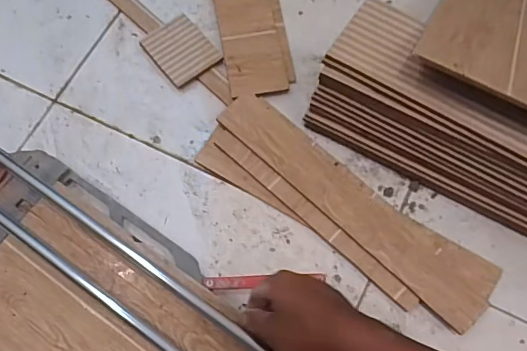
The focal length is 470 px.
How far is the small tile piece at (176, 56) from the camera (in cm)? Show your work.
Edges: (162, 25), (198, 77)
Real span ≈ 8.9 cm
Span in pixels = √((198 − 162)² + (77 − 25)²) = 63 px
Distance = focal length × real span ÷ span in pixels = 470 × 8.9 ÷ 63 = 66.4 cm
